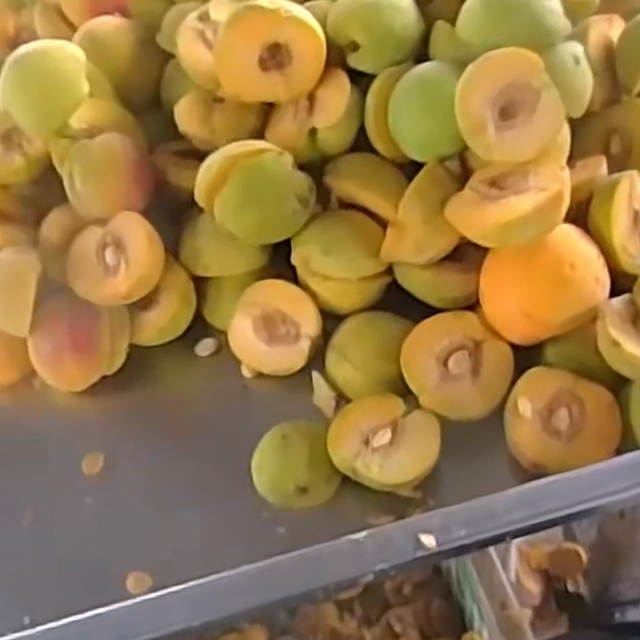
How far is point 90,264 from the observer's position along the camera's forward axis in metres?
0.555

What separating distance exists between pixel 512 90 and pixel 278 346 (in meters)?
0.209

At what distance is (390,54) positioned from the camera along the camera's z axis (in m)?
0.539

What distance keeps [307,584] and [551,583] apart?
15.08 inches

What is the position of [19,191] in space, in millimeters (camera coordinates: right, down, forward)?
(-212, -90, 627)

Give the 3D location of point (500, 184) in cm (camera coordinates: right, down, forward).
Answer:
(10.3, -7.7, 48.1)

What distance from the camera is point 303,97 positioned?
552 millimetres

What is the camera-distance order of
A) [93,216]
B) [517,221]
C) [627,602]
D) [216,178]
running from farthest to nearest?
[627,602] → [93,216] → [216,178] → [517,221]

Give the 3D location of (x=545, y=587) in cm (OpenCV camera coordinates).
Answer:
(19.7, 23.5, 71.9)

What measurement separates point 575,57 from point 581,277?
139 mm

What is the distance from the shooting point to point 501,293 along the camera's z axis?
48.8cm

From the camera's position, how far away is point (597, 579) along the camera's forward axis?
699 millimetres

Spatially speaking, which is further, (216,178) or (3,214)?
(3,214)

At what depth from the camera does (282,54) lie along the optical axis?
1.748 ft

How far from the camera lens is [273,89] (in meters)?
0.544

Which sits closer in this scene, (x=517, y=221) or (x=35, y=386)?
(x=517, y=221)

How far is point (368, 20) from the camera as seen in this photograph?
536 mm

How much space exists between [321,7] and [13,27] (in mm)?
308

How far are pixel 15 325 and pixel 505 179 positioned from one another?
31.7 centimetres

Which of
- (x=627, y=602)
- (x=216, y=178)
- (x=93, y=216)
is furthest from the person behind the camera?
(x=627, y=602)

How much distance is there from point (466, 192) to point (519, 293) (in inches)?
2.61

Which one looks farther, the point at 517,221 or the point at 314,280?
the point at 314,280

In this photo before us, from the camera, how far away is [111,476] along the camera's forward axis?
532 millimetres
